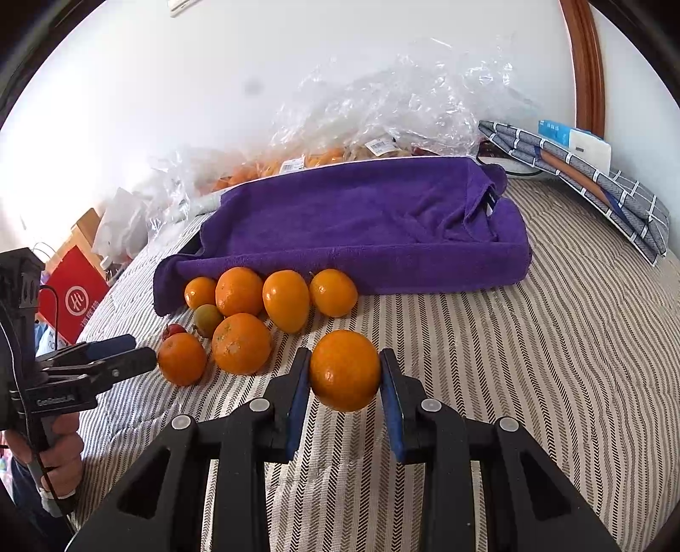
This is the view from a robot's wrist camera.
<question>How much distance separates the camera from pixel (552,317)? (Unit: inches) Just the number.</question>
<answer>5.4</answer>
<question>So how far away from us is pixel (328,253) in this picture? (Unit: inches) Just the number.</question>
<answer>7.1</answer>
<question>How far apart, point to point, are pixel (328,253) and pixel (552,317)? (Unit: inches) Just the number.</question>
<answer>6.5</answer>
<question>Pixel (143,244) further away than pixel (390,104)?</question>
<answer>Yes</answer>
<question>Depth estimate for pixel (206,143), please. (Unit: inches) Just the number.</question>
<answer>18.7</answer>
<question>How much is the distance from pixel (143,244) to pixel (390,104)? (Unit: inches) Just the number.</question>
<answer>25.1</answer>
